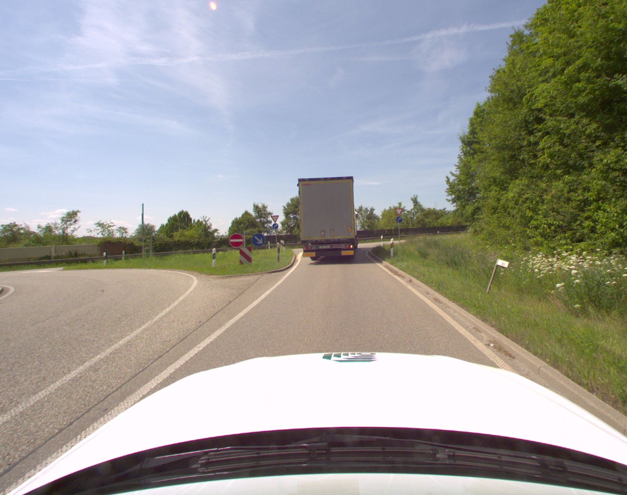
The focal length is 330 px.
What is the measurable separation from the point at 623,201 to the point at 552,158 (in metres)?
3.96

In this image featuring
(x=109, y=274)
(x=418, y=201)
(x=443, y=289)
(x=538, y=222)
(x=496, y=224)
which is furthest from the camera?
(x=418, y=201)

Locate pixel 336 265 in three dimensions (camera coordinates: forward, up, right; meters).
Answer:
(14.52, -0.77, 1.06)

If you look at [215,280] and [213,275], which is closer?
[215,280]

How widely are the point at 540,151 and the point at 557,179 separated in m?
1.53

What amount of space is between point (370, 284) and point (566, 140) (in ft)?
25.5

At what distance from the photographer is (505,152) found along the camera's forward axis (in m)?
16.0

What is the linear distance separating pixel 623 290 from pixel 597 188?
4.33m

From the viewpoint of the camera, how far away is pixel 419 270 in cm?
1002

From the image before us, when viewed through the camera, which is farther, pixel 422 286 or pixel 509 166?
pixel 509 166

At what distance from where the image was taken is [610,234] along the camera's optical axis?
7274 mm

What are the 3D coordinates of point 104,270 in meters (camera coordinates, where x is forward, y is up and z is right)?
(22.10, -1.34, -13.05)

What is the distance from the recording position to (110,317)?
22.5 ft

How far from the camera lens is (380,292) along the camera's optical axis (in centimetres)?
779

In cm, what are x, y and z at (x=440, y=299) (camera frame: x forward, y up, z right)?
(654, -105, 262)

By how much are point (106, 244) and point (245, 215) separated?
30151 millimetres

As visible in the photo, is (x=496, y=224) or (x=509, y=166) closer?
(x=509, y=166)

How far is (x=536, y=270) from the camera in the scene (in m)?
8.11

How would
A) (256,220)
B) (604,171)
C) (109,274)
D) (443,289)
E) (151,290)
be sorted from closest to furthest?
(443,289) → (604,171) → (151,290) → (109,274) → (256,220)

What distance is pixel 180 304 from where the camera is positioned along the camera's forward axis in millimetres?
7567

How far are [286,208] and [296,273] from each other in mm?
48915

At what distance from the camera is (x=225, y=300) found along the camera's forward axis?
7724 millimetres

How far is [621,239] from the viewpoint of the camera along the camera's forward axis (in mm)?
7112
